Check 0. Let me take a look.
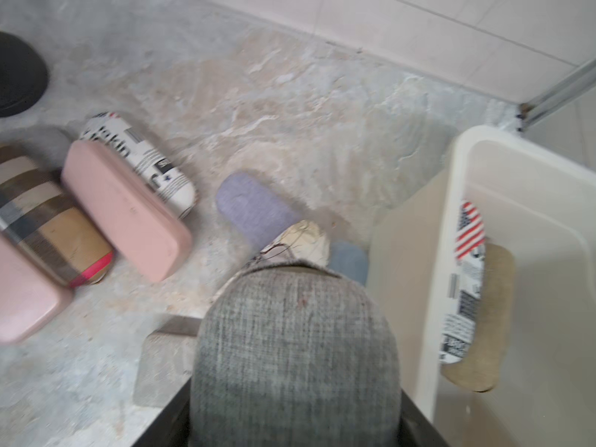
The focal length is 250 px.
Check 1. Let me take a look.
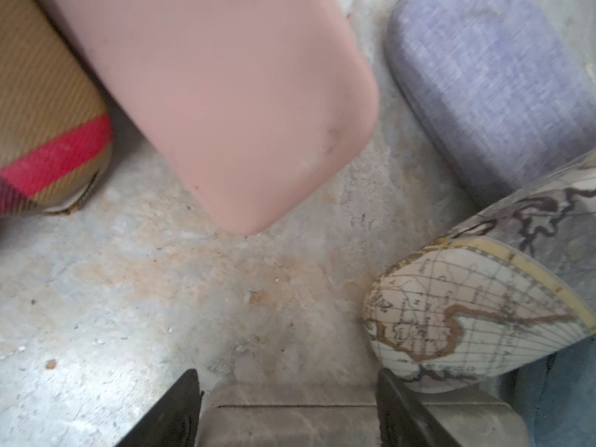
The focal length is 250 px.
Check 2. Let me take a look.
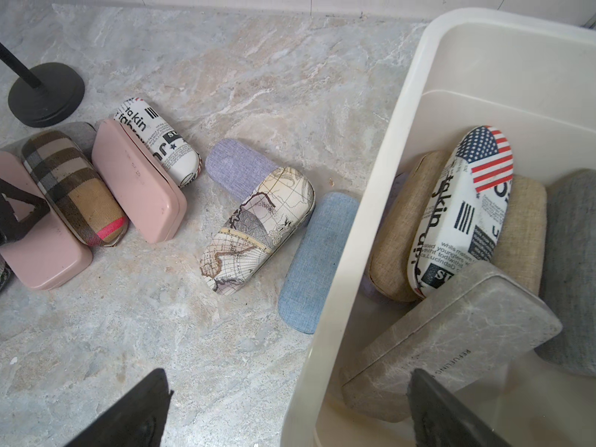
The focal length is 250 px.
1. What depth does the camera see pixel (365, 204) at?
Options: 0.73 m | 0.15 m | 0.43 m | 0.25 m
0.15 m
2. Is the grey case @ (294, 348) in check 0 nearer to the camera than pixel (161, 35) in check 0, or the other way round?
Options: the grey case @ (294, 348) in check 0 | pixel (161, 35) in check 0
the grey case @ (294, 348) in check 0
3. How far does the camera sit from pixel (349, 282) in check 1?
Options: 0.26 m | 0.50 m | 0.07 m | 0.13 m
0.13 m
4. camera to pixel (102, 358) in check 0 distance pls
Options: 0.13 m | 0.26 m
0.26 m
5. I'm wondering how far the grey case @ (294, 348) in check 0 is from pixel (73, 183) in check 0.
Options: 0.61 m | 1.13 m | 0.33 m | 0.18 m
0.33 m
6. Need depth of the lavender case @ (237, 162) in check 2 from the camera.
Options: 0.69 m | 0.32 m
0.32 m
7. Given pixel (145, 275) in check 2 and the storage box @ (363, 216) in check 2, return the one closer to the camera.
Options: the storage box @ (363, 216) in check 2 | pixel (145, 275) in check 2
the storage box @ (363, 216) in check 2
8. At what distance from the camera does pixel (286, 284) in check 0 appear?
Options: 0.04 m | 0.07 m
0.07 m
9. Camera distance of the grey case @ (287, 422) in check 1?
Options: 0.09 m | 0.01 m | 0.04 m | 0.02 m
0.09 m
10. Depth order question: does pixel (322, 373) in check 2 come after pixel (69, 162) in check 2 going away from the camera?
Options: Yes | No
No
